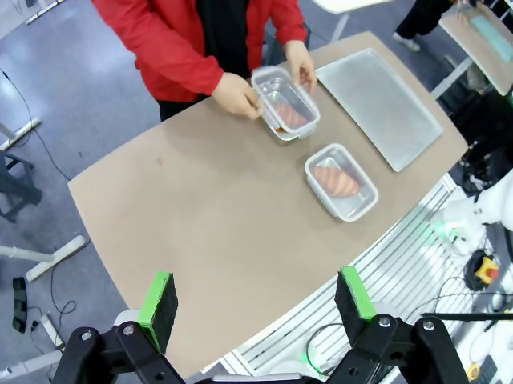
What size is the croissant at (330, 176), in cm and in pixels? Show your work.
True size ≈ 11.2 cm
Edges: (320, 166), (350, 196)
Size in the image = sqrt((350 - 320)^2 + (196 - 166)^2) = 42 px
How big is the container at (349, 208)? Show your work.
True size ≈ 19.3 cm
Edges: (316, 153), (363, 214)
Size in the image = sqrt((363 - 316)^2 + (214 - 153)^2) = 77 px
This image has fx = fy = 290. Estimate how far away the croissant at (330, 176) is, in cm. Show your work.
Distance from the camera = focal length * true size / size in the image = 290 * 11.2 / 42 = 77.3 cm
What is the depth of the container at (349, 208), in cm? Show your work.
Distance from the camera = focal length * true size / size in the image = 290 * 19.3 / 77 = 72.7 cm
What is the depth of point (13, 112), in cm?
160.5
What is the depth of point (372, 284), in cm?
82.9
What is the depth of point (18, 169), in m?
1.485
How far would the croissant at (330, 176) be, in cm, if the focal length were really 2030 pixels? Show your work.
Distance from the camera = focal length * true size / size in the image = 2030 * 11.2 / 42 = 541.3 cm
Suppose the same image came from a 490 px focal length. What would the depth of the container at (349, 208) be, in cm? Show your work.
Distance from the camera = focal length * true size / size in the image = 490 * 19.3 / 77 = 122.8 cm
